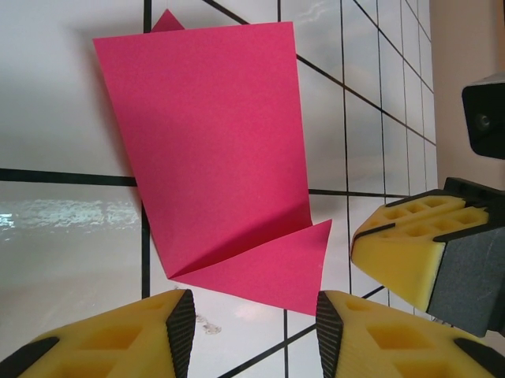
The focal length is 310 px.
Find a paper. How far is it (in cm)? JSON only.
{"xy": [206, 98], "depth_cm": 13.9}
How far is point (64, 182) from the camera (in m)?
0.110
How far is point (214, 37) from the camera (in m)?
0.136
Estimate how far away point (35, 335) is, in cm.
10.2
